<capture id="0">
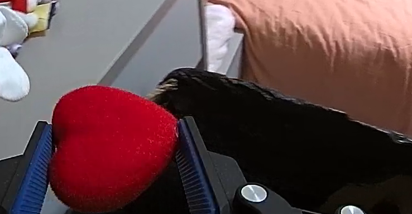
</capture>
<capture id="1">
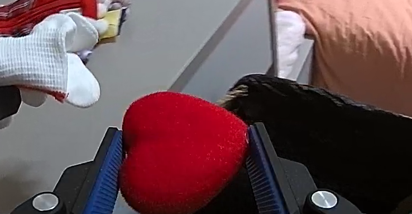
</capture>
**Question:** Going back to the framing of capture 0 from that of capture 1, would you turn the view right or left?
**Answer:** right

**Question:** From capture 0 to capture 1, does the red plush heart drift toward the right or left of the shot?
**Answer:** right

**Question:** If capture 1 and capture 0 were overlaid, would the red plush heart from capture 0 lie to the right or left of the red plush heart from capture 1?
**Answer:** left

